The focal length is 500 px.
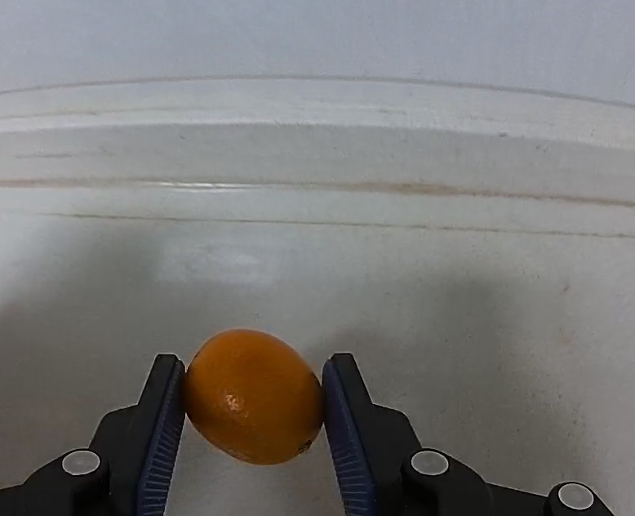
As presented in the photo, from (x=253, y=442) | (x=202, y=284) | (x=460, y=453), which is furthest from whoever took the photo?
(x=202, y=284)

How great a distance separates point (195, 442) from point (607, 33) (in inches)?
11.02

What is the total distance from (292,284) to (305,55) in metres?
0.115

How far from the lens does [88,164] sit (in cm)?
27.6

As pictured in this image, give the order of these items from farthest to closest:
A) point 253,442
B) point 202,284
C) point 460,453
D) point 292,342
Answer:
1. point 202,284
2. point 292,342
3. point 460,453
4. point 253,442

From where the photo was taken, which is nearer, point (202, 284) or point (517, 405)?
point (517, 405)

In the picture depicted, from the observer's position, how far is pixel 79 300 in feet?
0.747

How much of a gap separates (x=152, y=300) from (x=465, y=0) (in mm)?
210

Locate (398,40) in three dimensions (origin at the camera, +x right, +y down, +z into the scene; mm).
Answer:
(43, -107, 232)

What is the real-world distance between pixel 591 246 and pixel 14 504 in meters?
0.288

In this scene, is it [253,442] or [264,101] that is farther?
[264,101]

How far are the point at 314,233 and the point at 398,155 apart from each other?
0.062m

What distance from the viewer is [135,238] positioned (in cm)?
25.6

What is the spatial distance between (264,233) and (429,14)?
14.0 centimetres

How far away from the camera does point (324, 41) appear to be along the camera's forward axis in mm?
234

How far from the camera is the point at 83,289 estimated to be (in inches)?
9.16

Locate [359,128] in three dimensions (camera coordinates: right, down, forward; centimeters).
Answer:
(2.3, -6.7, 25.6)

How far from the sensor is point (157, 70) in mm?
246

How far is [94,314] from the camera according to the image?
22.2cm

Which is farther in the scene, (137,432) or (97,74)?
(97,74)

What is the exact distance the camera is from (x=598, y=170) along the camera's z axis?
0.266 m

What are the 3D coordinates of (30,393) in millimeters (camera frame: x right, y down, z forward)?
(-125, 62, 192)

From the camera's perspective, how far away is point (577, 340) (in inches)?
8.61
